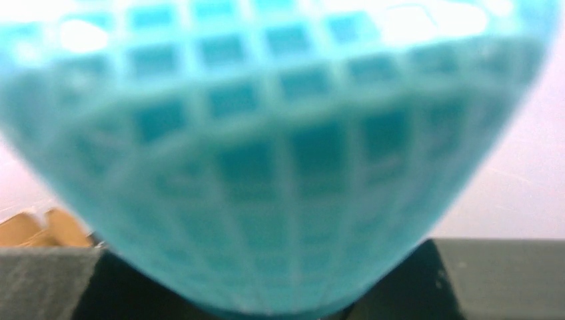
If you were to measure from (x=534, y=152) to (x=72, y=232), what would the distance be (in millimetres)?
802

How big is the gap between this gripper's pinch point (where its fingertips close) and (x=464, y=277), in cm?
12.1

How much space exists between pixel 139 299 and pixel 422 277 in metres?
0.031

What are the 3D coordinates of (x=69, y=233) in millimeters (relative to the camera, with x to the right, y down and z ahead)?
(-398, 130, 532)

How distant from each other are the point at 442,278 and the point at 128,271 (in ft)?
0.115

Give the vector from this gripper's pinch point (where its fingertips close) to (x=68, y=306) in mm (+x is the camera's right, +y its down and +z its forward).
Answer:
(-15, -3, -120)

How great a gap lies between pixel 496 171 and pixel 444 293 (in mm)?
573

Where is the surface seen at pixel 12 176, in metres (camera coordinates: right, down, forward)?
(-0.550, 0.027, 0.581)

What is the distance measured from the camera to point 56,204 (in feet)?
2.239

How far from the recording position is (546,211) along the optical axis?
1.613ft

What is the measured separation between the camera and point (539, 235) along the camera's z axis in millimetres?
516

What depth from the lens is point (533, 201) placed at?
0.490 m

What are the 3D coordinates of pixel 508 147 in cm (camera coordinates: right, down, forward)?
(36.2, -2.4, 45.8)

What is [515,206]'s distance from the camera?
0.507m

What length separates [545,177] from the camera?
462mm

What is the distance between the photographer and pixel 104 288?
31mm

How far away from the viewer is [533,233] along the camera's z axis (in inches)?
20.50

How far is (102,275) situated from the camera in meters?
0.032

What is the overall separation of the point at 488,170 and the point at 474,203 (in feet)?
0.250

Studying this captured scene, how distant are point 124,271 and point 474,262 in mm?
40
